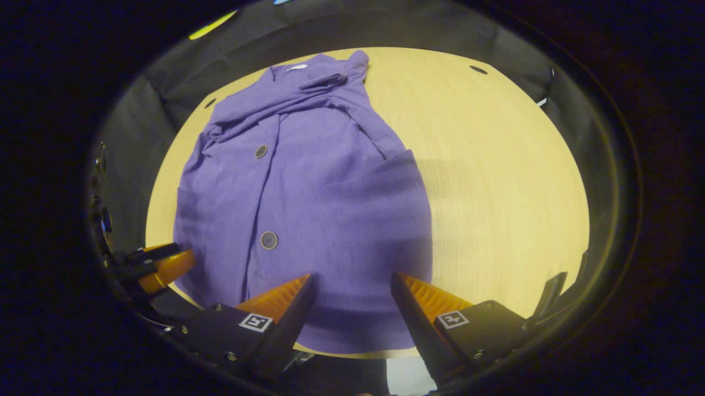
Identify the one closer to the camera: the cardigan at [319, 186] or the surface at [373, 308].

The surface at [373, 308] is the nearer one.

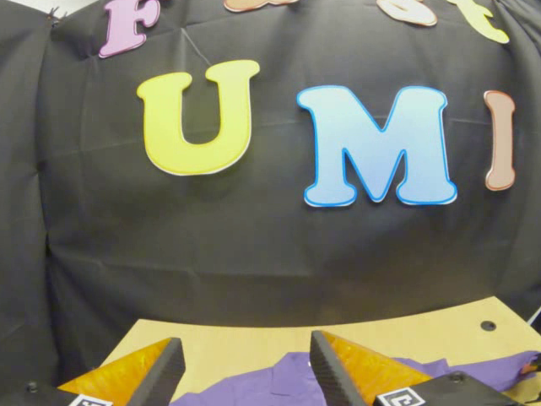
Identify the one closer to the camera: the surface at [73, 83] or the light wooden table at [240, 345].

The light wooden table at [240, 345] is the nearer one.

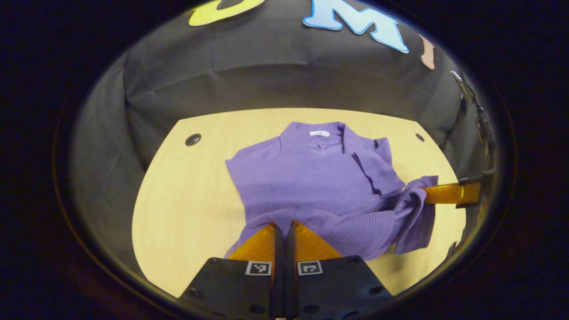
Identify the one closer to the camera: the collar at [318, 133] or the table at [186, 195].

The table is the nearer one.

